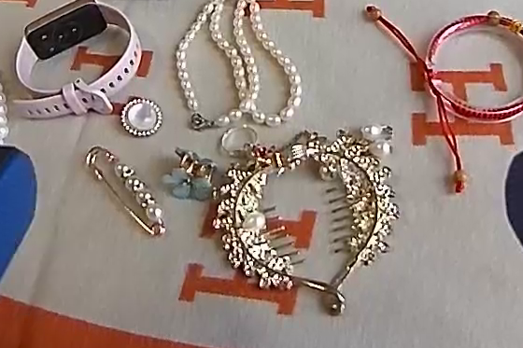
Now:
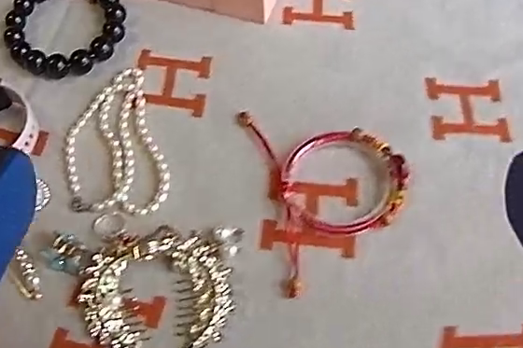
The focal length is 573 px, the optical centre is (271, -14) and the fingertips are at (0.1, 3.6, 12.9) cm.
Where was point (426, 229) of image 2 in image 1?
out of view
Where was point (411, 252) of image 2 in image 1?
out of view
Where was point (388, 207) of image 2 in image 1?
out of view
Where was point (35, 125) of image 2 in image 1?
[138, 44]
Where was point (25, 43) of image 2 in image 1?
out of view
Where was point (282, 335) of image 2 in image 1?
[452, 237]
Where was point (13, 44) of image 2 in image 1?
out of view
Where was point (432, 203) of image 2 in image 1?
out of view
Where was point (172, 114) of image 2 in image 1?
[291, 17]
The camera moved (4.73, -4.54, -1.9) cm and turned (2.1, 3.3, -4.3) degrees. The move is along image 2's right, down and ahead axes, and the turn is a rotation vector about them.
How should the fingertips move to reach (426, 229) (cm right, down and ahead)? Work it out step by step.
Match in image 1: out of view, so can't triangulate
Estimated depth ≈ 25.9 cm
Right of the camera ≈ 7.7 cm
Down from the camera ≈ 12.1 cm
From the fingertips = (right, down, depth) - fingertips = (7.7, 12.1, 25.9) - (0.1, 3.6, 12.9) = (7.6, 8.5, 13.0) cm
If I closed now, would that point be between the fingertips? no
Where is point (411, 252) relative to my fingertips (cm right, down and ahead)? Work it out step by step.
Match in image 1: out of view, so can't triangulate
Estimated depth ≈ 25.1 cm
Right of the camera ≈ 6.8 cm
Down from the camera ≈ 12.9 cm
From the fingertips = (right, down, depth) - fingertips = (6.8, 12.9, 25.1) - (0.1, 3.6, 12.9) = (6.7, 9.3, 12.2) cm
If I closed now, would that point be between the fingertips? no
